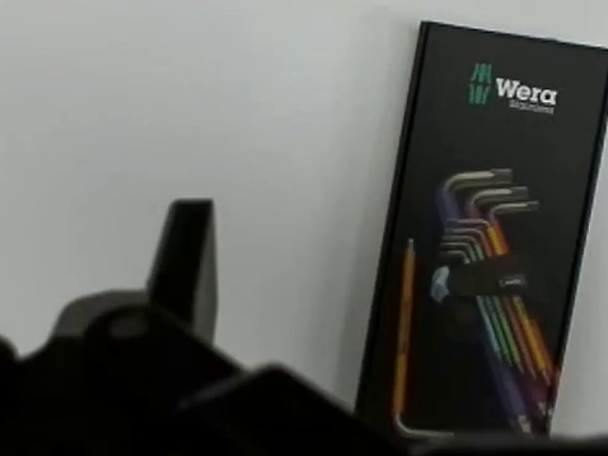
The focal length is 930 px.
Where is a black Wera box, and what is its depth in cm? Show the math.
Location: (509, 92)
Edge pixels: (389, 222), (582, 256)
Size in pixels = √((582 − 389)² + (256 − 222)²) = 196 px
Actual size ≈ 9.6 cm
Distance = focal length × actual size ÷ size in pixels = 930 × 9.6 ÷ 196 = 45.6 cm
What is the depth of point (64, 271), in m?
0.520
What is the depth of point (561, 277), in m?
0.461
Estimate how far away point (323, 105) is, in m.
0.501
